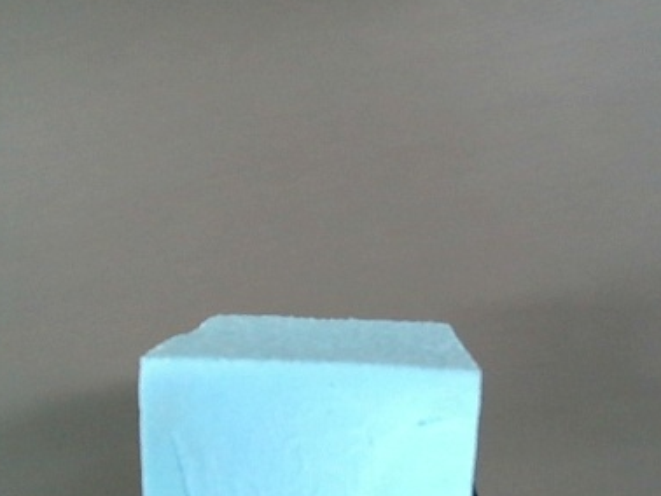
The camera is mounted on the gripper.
[request] Is it the case that point (69, 250) is closer to the camera than point (291, 372)? Answer in JSON.
[reply] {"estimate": false}
[request] Depth to point (378, 149), please. [metres] Answer in JSON.
[reply] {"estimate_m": 0.327}
[request] Depth reading at the blue block at (306, 475) in metres? Answer in JSON.
[reply] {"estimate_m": 0.117}
[request] Tell me the distance between the camera and point (604, 313). [metres] Answer in JSON.
[reply] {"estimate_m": 0.334}
[request] Checking: how far is point (264, 297) from my camera right now in metres? Answer in JSON.
[reply] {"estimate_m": 0.332}
[request] I'm wondering how far the blue block at (306, 475) is from point (291, 372). [metres] Answer in JSON.
[reply] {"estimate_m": 0.019}
